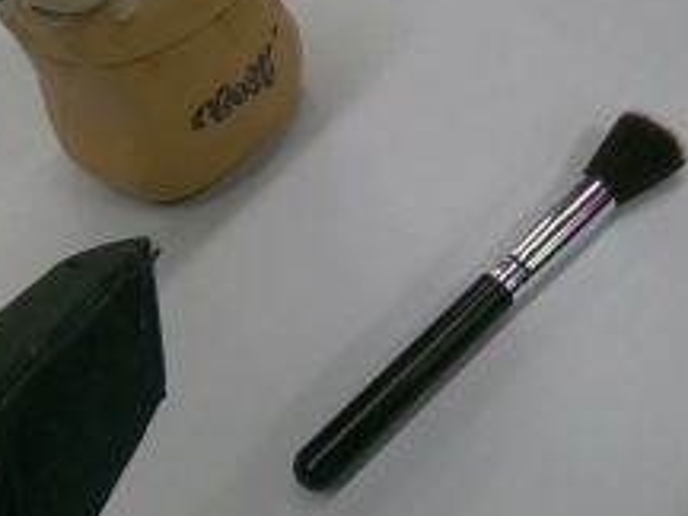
Taking 9 cm as the threshold, is the spot at pixel 434,195 beyond it from the camera? Write 1 for yes and 0 for no.
Answer:
1
I'm trying to figure out if the spot at pixel 154,4 or the spot at pixel 30,246 is closer to the camera. Which?
Answer:
the spot at pixel 154,4
Is the spot at pixel 457,342 less than 30 cm out from the lens? Write 1 for yes and 0 for no.
Answer:
1
